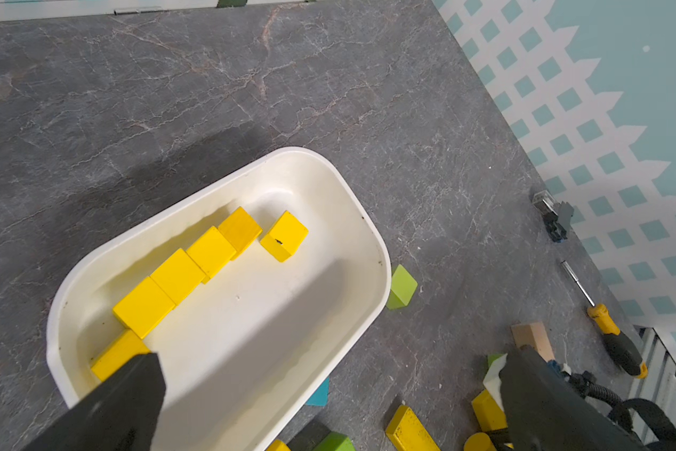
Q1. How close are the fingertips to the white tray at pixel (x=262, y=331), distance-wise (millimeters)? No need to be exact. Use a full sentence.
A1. Right now, the white tray at pixel (x=262, y=331) is 244 mm from the gripper tips.

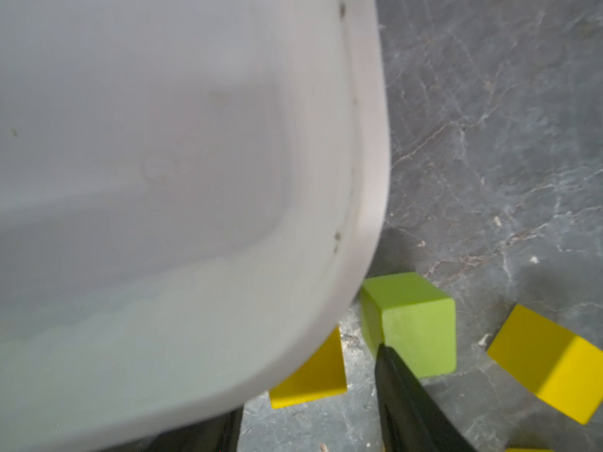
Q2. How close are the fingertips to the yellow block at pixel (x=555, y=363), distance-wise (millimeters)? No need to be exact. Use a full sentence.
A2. Right now, the yellow block at pixel (x=555, y=363) is 106 mm from the gripper tips.

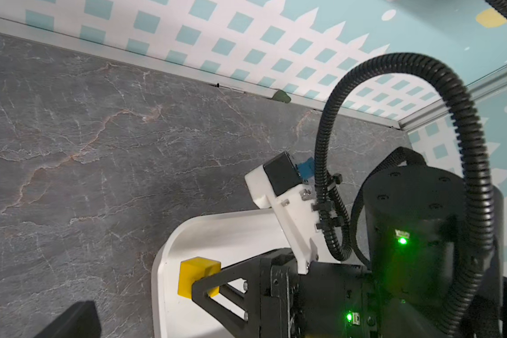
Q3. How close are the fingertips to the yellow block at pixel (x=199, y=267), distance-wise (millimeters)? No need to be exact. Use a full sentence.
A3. Right now, the yellow block at pixel (x=199, y=267) is 205 mm from the gripper tips.

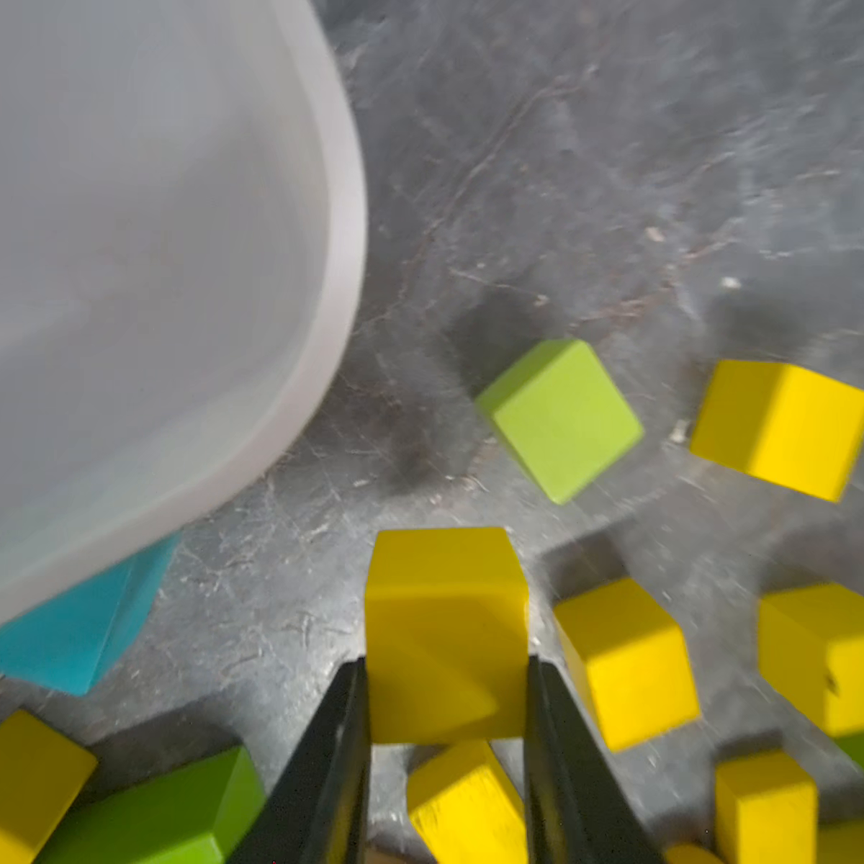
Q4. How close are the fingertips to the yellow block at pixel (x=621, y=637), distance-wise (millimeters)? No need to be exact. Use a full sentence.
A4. Right now, the yellow block at pixel (x=621, y=637) is 69 mm from the gripper tips.

